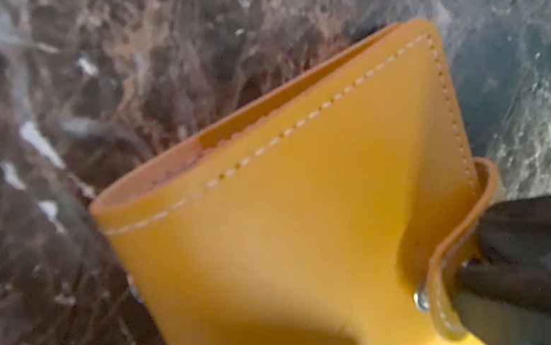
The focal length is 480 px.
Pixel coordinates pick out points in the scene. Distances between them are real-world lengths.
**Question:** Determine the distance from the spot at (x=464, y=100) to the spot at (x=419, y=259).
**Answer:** ~5.1 centimetres.

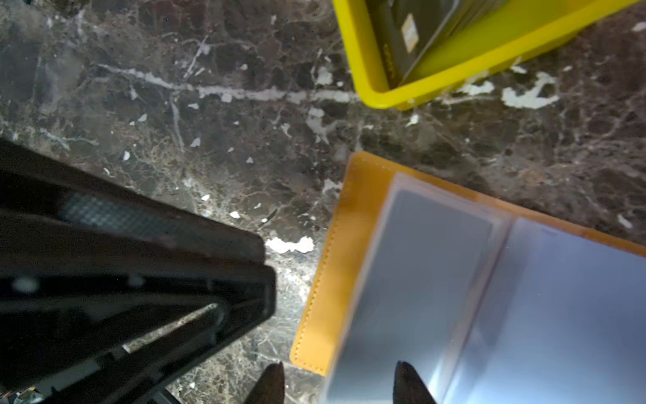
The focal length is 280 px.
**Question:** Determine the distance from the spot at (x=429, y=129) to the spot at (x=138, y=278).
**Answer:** ~12.9 centimetres.

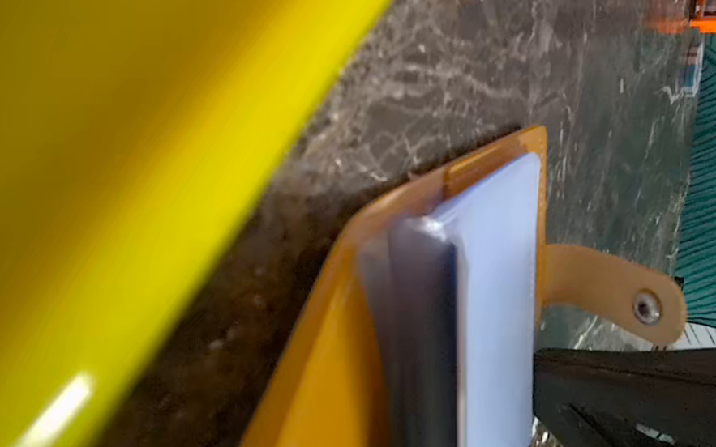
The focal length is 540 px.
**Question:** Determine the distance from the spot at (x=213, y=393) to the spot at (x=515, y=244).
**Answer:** ~8.5 centimetres.

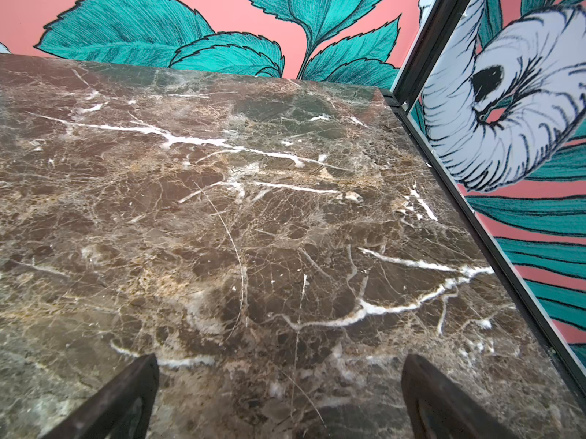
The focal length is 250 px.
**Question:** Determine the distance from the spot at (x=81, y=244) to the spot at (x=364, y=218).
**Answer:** ~22.4 centimetres.

